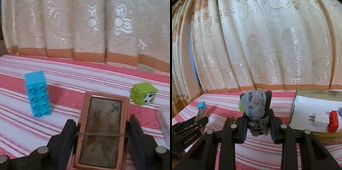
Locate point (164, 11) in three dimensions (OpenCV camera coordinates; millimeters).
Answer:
(198, -193, 287)

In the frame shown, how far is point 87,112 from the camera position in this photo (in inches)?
4.59

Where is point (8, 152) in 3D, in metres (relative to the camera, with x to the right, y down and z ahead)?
(-0.109, 0.091, 0.159)

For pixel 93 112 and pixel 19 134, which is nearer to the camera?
pixel 93 112

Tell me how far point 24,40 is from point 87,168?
0.455 metres

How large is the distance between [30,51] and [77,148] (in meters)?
0.428

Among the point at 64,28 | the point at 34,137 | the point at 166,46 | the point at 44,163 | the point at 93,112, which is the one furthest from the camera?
the point at 64,28

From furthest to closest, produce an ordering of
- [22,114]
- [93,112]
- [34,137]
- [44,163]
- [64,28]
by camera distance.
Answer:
[64,28] > [22,114] > [34,137] > [93,112] > [44,163]

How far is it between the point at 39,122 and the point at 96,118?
5.21 inches

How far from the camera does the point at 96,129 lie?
0.106 meters

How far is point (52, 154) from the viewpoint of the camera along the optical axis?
0.077 metres

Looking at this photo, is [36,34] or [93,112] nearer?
[93,112]

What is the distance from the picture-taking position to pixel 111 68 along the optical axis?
0.383 metres

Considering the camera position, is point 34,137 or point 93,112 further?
point 34,137

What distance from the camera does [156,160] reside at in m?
0.065

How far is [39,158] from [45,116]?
0.159m

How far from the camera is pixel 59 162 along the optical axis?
0.075 metres

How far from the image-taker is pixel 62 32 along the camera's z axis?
0.394 meters

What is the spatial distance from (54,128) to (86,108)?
10.7cm

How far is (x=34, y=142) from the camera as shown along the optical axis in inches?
7.06

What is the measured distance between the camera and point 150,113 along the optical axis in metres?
0.230

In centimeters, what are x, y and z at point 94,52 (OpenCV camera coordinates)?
(2.6, -9.2, 39.3)

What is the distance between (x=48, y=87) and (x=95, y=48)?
176 mm
